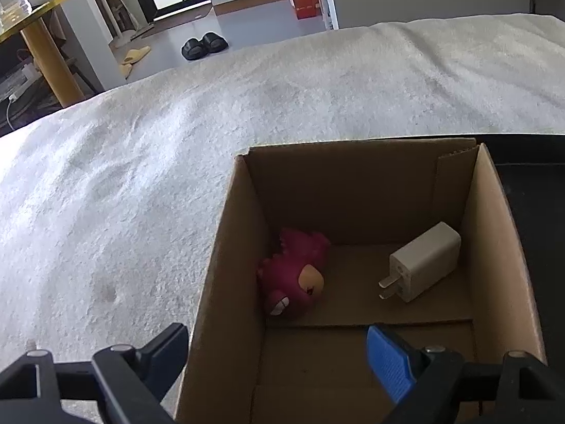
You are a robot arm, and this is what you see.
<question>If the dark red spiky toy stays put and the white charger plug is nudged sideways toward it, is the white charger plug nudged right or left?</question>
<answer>left</answer>
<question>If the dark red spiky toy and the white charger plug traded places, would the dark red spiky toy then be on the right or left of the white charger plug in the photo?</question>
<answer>right</answer>
